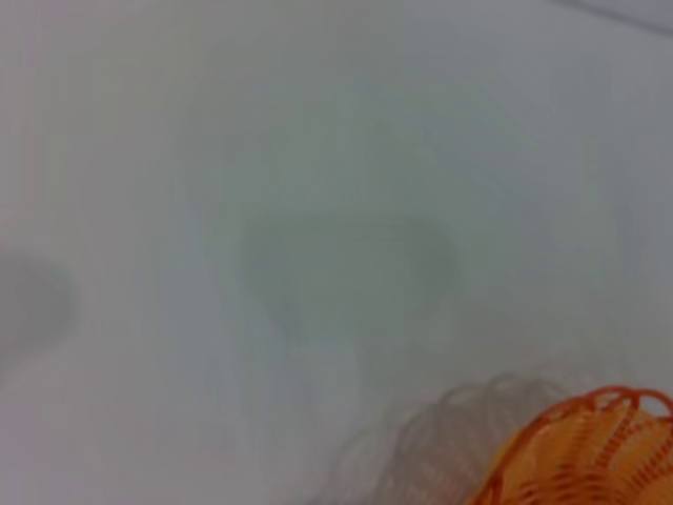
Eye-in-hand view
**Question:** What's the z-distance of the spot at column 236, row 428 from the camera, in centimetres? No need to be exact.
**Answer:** 22 centimetres

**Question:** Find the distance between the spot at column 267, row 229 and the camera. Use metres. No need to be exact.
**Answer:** 0.25 metres

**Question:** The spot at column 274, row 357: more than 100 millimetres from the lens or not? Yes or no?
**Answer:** yes

